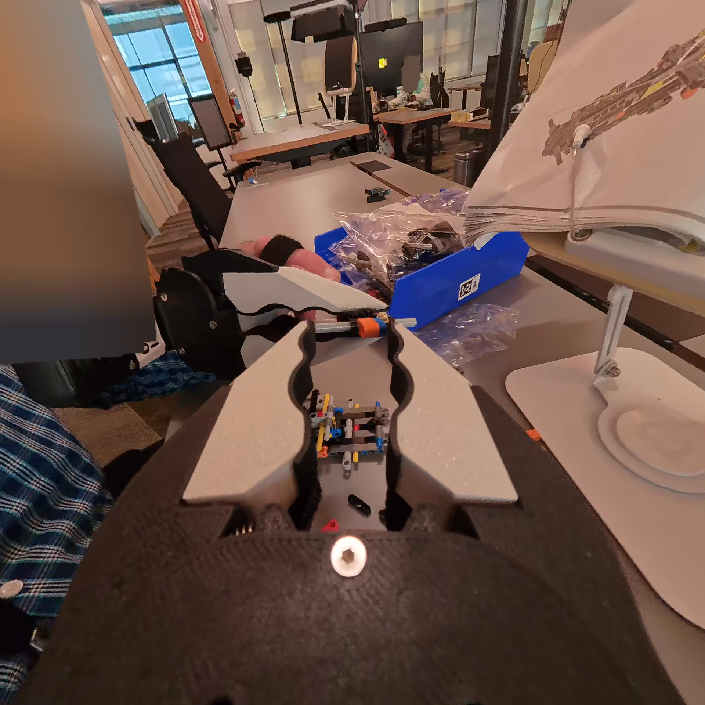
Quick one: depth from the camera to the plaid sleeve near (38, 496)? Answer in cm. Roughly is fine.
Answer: Approx. 22 centimeters.
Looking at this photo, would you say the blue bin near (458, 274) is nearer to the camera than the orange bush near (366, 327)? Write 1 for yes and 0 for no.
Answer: 0
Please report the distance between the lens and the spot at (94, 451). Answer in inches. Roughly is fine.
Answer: Approx. 51 inches.
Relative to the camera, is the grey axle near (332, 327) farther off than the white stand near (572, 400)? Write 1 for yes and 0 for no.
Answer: 0
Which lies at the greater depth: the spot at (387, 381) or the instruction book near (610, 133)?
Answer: The spot at (387, 381).
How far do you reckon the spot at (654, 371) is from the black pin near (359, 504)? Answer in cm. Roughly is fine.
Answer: Approx. 33 centimeters.
